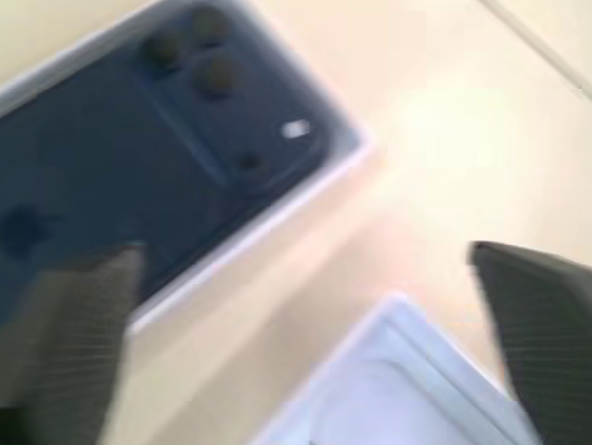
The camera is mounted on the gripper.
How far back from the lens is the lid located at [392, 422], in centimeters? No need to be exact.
17 centimeters
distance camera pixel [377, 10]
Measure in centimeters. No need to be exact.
22 centimeters
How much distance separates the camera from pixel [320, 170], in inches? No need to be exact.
7 inches
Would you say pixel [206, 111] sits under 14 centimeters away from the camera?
no
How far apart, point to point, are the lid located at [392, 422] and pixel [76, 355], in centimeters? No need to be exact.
13 centimeters
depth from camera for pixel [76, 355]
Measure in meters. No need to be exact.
0.07 meters
